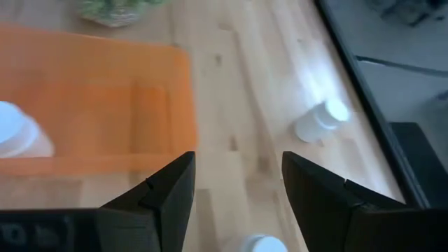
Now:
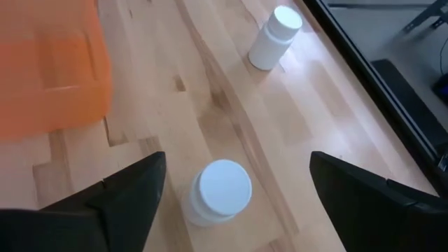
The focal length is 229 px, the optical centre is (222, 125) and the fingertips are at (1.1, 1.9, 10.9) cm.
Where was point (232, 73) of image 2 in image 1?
[278, 141]
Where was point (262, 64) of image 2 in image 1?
[305, 137]
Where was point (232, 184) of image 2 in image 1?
out of view
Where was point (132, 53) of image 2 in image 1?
[199, 110]
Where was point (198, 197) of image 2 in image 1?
out of view
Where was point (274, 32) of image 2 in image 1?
[323, 119]
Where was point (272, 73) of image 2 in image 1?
[312, 146]
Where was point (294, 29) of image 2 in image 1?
[340, 121]
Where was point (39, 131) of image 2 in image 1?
[123, 169]
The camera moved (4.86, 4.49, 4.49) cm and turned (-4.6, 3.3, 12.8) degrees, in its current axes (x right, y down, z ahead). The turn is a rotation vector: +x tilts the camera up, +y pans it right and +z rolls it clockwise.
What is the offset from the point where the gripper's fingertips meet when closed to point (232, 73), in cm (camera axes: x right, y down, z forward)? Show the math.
In image 1: (278, 141)
Lens distortion: small
Without the rotation = (278, 141) rotated by (4.6, -3.3, -12.8) degrees = (264, 111)
Shift in y = 111 − 73 = 38 px
Pixels from centre = 111 − 125 = -14 px
Depth = (focal length × move down − pixels from centre × move ahead) ÷ shift = (229 × 4.49 − (-14) × 4.49) ÷ 38 = (1028.21 − (-62.86)) ÷ 38 = 1091.07 ÷ 38 = 28.7 cm
Right of the camera = (x − centre x) × depth ÷ focal length = (232 − 222) × 28.7 ÷ 229 = 1.3 cm
Down from the camera = (y − centre y) × depth ÷ focal length = (73 − 125) × 28.7 ÷ 229 = -6.5 cm
Offset = (right, down, depth) − fingertips = (1.3, -6.5, 28.7) − (1.1, 1.9, 10.9) = (0.2, -8.4, 17.8) cm
Between the fingers? no
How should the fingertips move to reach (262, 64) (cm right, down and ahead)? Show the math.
In image 1: (305, 137)
Lens distortion: small
Without the rotation = (305, 137) rotated by (4.6, -3.3, -12.8) degrees = (289, 102)
Shift in y = 102 − 64 = 38 px
Pixels from centre = 102 − 125 = -23 px
Depth = (focal length × move down − pixels from centre × move ahead) ÷ shift = (229 × 4.49 − (-23) × 4.49) ÷ 38 = (1028.21 − (-103.27)) ÷ 38 = 1131.48 ÷ 38 = 29.8 cm
Right of the camera ≈ 5.2 cm
Down from the camera ≈ -8.1 cm
Offset = (right, down, depth) − fingertips = (5.2, -8.1, 29.8) − (1.1, 1.9, 10.9) = (4.1, -10.0, 18.9) cm
Between the fingers? no
